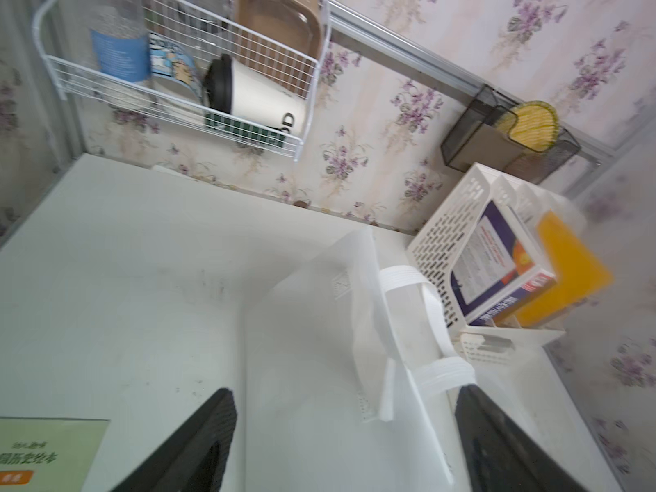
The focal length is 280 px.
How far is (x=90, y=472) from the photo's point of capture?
1.055 feet

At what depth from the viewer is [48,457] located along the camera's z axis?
31.9cm

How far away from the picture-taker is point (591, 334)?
688 mm

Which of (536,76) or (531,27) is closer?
(531,27)

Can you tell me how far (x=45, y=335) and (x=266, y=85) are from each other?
0.421 meters

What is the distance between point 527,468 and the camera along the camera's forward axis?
0.193 feet

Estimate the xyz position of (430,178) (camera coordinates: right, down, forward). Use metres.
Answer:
(0.282, -0.173, 0.734)

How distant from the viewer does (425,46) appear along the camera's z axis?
1.655 ft

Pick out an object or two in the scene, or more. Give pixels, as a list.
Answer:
- bag (322, 340)

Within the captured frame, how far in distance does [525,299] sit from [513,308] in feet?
0.096

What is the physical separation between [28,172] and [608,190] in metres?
1.288

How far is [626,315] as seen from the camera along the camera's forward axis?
2.065 feet

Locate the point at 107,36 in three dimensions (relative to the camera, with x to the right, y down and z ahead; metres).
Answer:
(-0.238, -0.214, 0.317)

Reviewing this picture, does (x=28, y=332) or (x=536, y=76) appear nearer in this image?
(x=28, y=332)

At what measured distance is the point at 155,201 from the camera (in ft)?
1.853

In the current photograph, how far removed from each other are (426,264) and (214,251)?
0.474m

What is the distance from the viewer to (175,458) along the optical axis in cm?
6.8

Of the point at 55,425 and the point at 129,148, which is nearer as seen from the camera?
the point at 55,425
